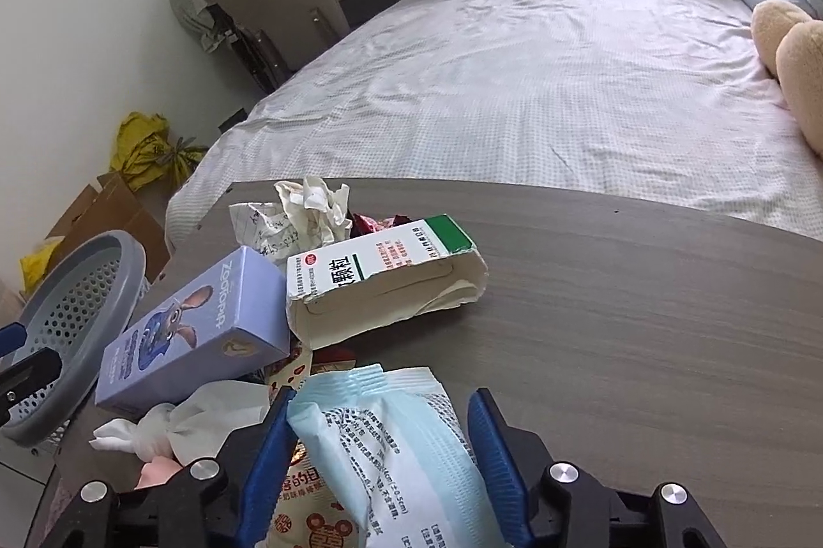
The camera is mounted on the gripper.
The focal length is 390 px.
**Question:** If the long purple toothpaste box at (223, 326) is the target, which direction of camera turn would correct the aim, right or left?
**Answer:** left

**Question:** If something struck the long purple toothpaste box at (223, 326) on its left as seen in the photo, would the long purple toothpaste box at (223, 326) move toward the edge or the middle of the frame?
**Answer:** the middle

